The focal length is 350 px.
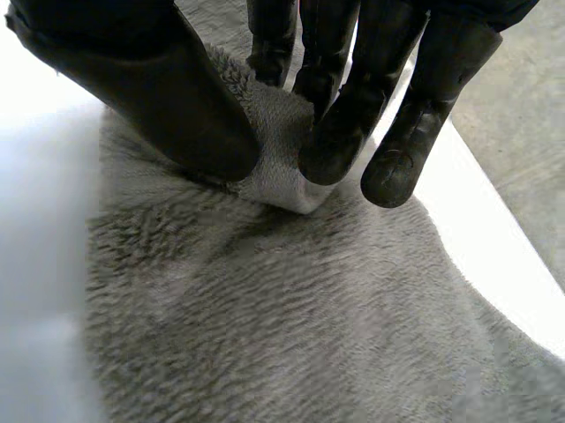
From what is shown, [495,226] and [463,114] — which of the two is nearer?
[495,226]

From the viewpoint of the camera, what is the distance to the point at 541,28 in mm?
538

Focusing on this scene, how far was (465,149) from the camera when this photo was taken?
58.9cm

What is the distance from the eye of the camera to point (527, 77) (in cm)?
55.0

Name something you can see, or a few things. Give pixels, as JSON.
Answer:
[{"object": "towel", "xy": [274, 167]}]

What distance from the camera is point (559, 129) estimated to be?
1.713ft

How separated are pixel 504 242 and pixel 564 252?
160 millimetres

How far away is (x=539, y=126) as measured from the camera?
0.54 m

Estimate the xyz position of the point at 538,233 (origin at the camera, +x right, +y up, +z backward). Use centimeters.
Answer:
(40.7, -3.9, -54.0)

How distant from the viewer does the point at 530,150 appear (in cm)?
54.7

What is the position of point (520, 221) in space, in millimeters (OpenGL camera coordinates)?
(389, -21, -556)

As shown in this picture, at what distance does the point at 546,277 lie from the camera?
49.5cm

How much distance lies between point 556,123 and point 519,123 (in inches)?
1.89

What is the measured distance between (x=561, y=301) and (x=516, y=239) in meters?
0.10

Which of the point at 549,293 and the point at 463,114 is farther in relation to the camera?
the point at 463,114

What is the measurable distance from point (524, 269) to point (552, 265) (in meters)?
0.13

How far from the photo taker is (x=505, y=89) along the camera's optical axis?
0.57 meters
